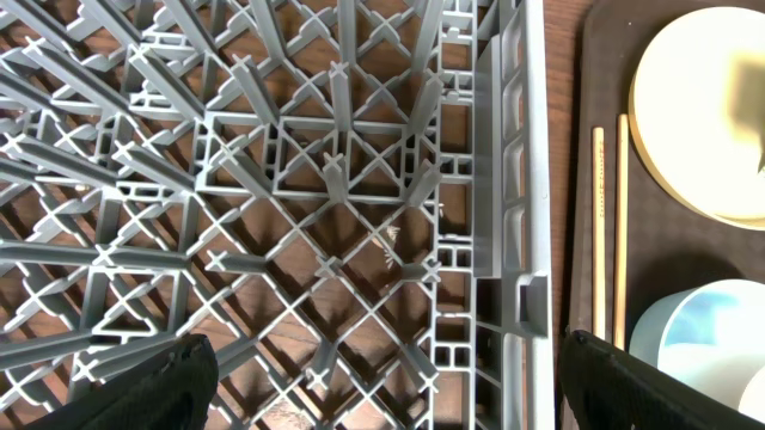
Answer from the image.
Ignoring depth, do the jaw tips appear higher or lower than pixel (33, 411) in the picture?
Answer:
higher
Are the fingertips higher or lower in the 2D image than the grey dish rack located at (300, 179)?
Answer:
lower
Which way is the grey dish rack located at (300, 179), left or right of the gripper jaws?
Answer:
left
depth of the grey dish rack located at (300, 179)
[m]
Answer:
0.28 meters
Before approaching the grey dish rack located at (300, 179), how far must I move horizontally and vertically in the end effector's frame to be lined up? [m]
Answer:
0.06 meters to the left, 0.03 meters down
